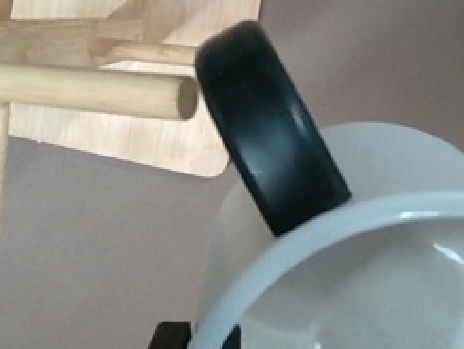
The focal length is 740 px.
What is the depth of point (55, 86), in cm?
16.7
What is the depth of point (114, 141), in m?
0.49
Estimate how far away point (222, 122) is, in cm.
12.6
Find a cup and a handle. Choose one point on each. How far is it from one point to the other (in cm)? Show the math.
Cup: pixel (398, 293), depth ~ 20.5 cm
Handle: pixel (294, 181), depth ~ 12.5 cm
Difference in the image plane ~ 5.2 cm
Depth difference = 20.5 - 12.5 = 8.0 cm
Total distance = sqrt(difference in the image plane**2 + depth difference**2) = sqrt(5.2**2 + 8.0**2) = 9.5 cm
